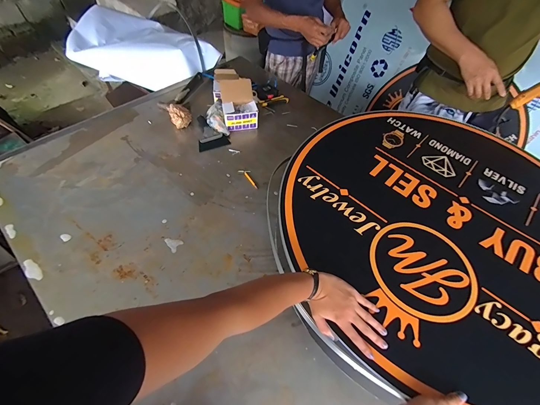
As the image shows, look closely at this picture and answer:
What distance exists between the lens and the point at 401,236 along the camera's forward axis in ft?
2.139

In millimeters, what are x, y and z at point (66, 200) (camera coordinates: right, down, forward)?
(-659, -5, 853)

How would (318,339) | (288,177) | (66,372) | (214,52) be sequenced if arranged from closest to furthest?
(66,372)
(318,339)
(288,177)
(214,52)

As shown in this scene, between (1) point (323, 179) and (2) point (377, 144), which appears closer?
(1) point (323, 179)

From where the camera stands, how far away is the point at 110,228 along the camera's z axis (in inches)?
31.22

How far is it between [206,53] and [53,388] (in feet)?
4.928

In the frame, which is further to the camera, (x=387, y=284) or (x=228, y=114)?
(x=228, y=114)

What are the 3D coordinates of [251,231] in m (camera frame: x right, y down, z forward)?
(-0.057, 0.090, 0.820)

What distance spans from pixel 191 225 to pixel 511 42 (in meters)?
1.266

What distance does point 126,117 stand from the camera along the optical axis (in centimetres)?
109.7

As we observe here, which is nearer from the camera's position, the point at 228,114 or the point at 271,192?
the point at 271,192

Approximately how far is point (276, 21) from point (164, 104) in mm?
578

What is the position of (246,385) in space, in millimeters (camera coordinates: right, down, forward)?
(-54, 412, 595)

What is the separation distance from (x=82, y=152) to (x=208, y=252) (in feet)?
2.129

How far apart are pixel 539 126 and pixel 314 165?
147.1 centimetres

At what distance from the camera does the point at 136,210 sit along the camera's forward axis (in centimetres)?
83.1

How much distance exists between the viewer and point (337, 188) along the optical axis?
737 millimetres

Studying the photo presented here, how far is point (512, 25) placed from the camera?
890 mm

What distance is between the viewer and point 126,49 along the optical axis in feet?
4.894

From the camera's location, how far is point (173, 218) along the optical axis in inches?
32.38

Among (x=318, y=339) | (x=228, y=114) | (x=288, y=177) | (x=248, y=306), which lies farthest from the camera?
(x=228, y=114)

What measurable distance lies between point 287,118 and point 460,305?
2.957ft

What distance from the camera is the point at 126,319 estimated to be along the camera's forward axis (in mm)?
241
